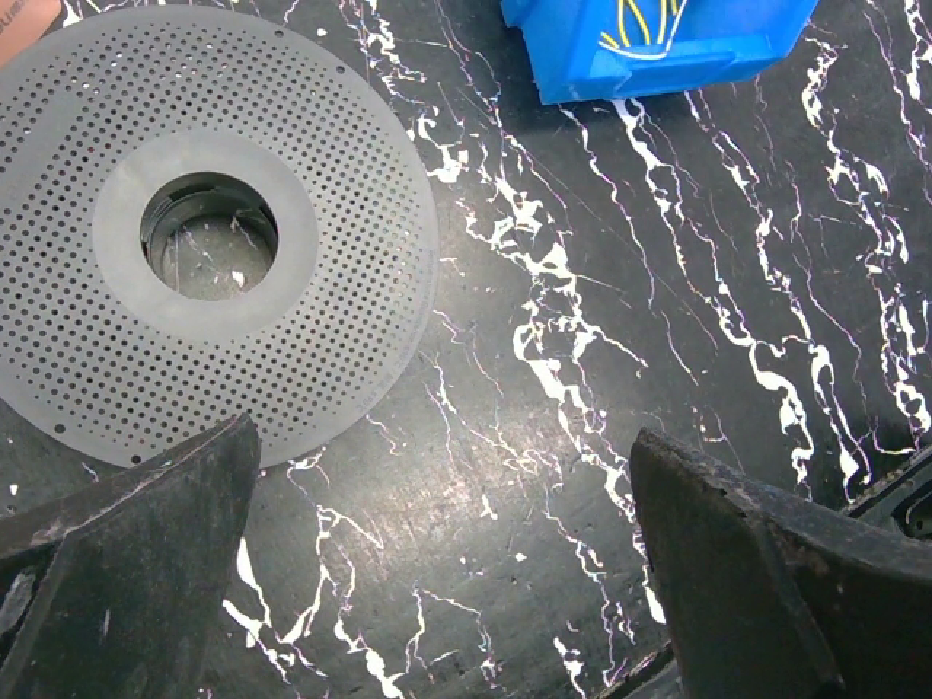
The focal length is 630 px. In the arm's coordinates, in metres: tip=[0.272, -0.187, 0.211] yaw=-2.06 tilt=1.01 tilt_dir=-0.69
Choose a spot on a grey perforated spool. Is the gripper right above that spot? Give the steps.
Grey perforated spool: at (162, 93)
Going straight down, the gripper lands at: (350, 424)
Error right in the picture ~ -0.081 m
Error up in the picture ~ 0.136 m
Picture right, in the arm's axes = (cos(yaw), sin(yaw)) = (cos(-2.06), sin(-2.06)) = (-0.470, -0.883)
Picture up, in the arm's axes = (-sin(yaw), cos(yaw)) = (0.883, -0.470)
Move = error right * picture right + error up * picture up = -0.081 * (-0.470, -0.883) + 0.136 * (0.883, -0.470) = (0.158, 0.008) m
New position = tip + move = (0.272, -0.187) + (0.158, 0.008) = (0.430, -0.179) m
Length of the move = sqrt(0.158**2 + 0.008**2) = 0.158 m
Lined up (within 0.02 m)? 0.158 >= 0.02, so no
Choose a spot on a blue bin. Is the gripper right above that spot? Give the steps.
Blue bin: at (599, 57)
Going straight down, the gripper lands at: (350, 424)
Error right in the picture ~ 0.129 m
Error up in the picture ~ 0.194 m
Picture right, in the arm's axes = (cos(yaw), sin(yaw)) = (cos(-2.06), sin(-2.06)) = (-0.470, -0.883)
Picture up, in the arm's axes = (-sin(yaw), cos(yaw)) = (0.883, -0.470)
Move = error right * picture right + error up * picture up = 0.129 * (-0.470, -0.883) + 0.194 * (0.883, -0.470) = (0.111, -0.205) m
New position = tip + move = (0.272, -0.187) + (0.111, -0.205) = (0.383, -0.392) m
Length of the move = sqrt(0.111**2 + (-0.205)**2) = 0.233 m
Lined up (within 0.02 m)? 0.233 >= 0.02, so no
